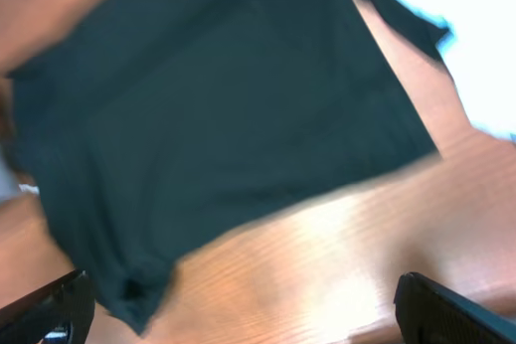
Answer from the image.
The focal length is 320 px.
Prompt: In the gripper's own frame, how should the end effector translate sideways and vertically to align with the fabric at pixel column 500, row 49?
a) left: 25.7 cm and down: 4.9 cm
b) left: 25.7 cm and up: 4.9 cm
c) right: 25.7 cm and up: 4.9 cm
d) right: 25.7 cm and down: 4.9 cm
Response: c) right: 25.7 cm and up: 4.9 cm

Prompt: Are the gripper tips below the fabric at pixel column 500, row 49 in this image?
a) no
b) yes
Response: b) yes

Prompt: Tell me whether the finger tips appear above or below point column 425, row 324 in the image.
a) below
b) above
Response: b) above

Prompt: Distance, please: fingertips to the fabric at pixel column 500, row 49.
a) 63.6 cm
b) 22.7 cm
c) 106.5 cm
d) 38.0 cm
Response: d) 38.0 cm

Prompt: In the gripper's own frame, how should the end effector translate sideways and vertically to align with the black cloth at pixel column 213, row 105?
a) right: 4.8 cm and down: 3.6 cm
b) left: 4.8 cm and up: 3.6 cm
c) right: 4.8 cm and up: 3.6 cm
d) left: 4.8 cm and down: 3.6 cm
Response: d) left: 4.8 cm and down: 3.6 cm

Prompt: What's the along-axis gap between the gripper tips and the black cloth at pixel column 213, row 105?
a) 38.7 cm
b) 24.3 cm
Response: a) 38.7 cm

